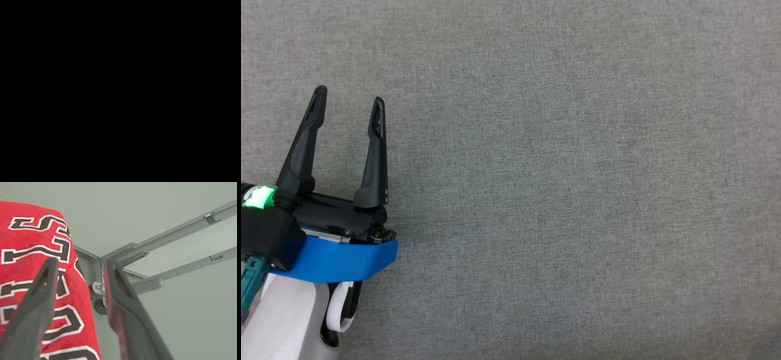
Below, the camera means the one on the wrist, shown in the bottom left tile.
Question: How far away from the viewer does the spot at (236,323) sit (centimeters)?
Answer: 76.2 centimeters

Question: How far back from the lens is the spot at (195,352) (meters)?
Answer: 0.795 meters

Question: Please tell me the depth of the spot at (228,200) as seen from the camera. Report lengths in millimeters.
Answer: 728 millimeters

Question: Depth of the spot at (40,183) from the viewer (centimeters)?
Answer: 52.1 centimeters

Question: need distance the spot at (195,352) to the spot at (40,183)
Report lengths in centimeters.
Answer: 71.1 centimeters

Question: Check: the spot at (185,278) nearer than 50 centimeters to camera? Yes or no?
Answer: No

